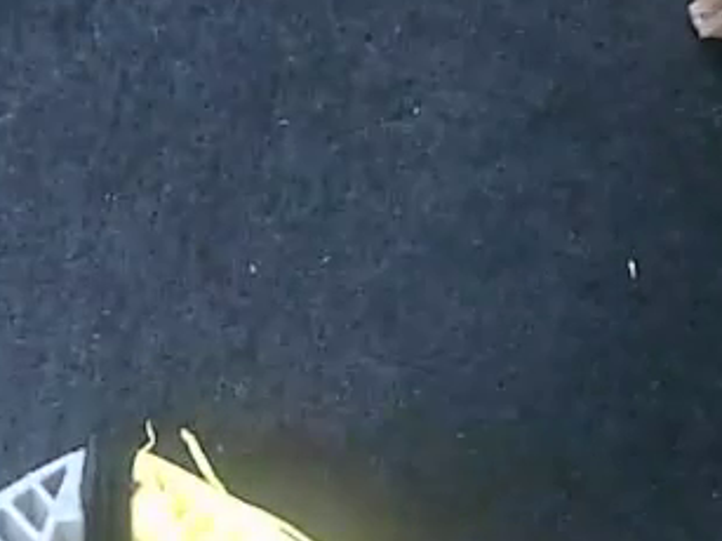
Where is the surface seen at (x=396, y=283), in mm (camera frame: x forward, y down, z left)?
(151, 2, -5)

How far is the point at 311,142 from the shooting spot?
0.152m

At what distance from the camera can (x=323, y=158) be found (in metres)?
0.152

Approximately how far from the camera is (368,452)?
14.8 cm

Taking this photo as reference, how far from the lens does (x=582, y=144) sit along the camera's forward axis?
0.513 feet

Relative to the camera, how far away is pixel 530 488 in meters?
0.150

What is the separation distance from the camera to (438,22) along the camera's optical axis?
0.512ft

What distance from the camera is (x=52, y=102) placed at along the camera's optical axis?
148mm

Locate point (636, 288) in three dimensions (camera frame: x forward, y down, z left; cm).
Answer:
(15.5, 0.3, -3.7)

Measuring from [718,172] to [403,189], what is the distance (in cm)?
4.3

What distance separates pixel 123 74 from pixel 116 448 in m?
0.053

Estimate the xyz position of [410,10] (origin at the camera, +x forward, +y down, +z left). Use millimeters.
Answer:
(156, -36, -7)

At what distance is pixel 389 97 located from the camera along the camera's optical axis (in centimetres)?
15.4

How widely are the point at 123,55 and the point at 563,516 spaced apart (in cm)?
8.8

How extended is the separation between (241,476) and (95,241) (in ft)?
0.127

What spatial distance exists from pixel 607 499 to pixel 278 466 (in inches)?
1.77

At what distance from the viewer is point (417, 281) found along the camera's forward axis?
15.1 centimetres
